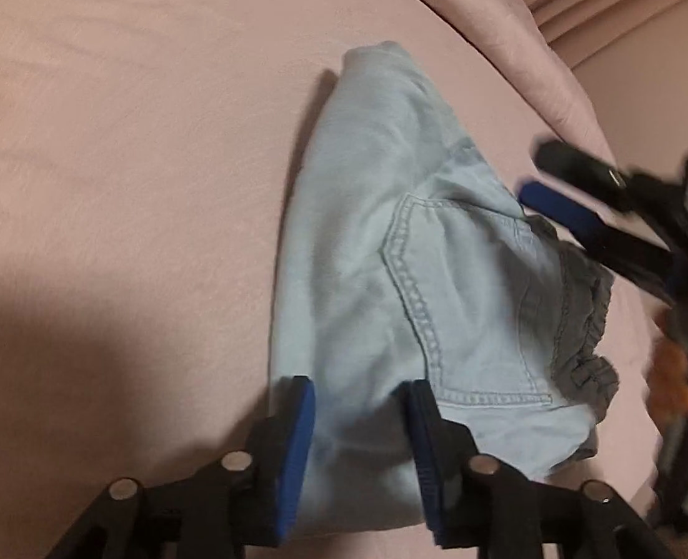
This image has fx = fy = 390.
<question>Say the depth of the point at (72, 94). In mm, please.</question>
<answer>95</answer>
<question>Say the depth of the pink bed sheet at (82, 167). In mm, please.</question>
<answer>92</answer>
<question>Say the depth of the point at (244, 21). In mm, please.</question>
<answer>167</answer>
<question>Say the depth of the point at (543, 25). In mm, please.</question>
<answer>1147</answer>
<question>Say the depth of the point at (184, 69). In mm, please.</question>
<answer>129</answer>
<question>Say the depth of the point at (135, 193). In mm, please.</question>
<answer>100</answer>
